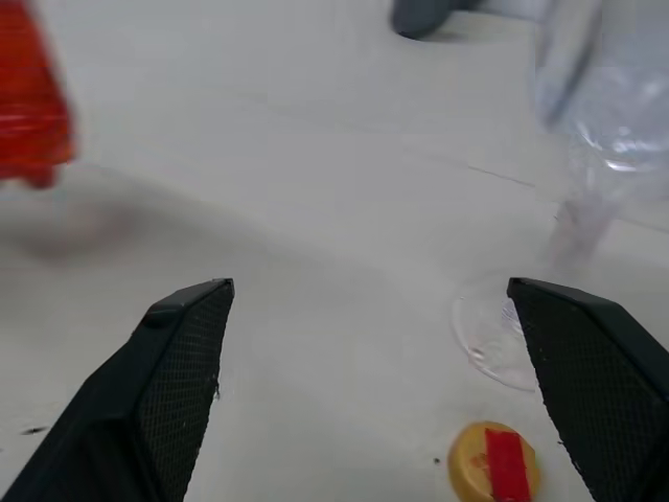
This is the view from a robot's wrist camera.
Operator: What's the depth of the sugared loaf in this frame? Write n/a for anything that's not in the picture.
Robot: n/a
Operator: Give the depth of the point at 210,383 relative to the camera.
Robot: 0.087 m
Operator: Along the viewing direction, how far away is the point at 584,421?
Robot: 0.074 m
